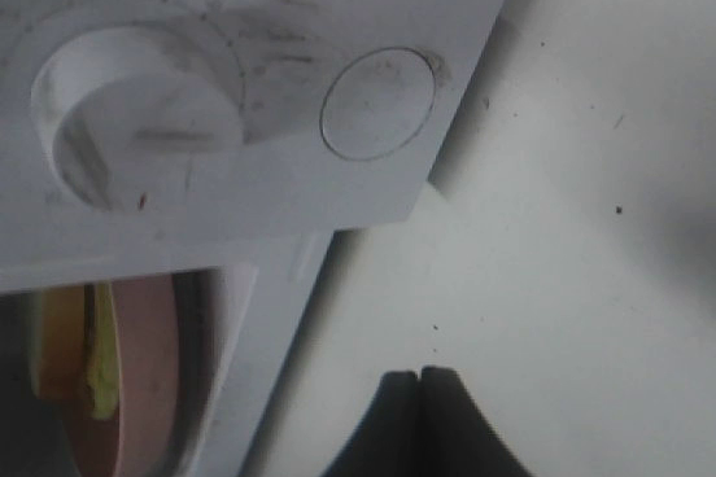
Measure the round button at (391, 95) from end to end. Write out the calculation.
True size ≈ 3.4 cm
Opposite edges: (325, 139), (431, 69)
Apparent size = √((431 - 325)² + (139 - 69)²) = 127 px
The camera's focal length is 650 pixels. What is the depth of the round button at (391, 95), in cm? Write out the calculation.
Depth = focal length × true size / apparent size = 650 × 3.4 / 127 = 17.4 cm
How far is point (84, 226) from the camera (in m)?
0.153
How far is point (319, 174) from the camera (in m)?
0.181
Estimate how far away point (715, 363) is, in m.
0.156
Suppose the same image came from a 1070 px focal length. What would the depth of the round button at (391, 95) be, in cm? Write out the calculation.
Depth = focal length × true size / apparent size = 1070 × 3.4 / 127 = 28.6 cm
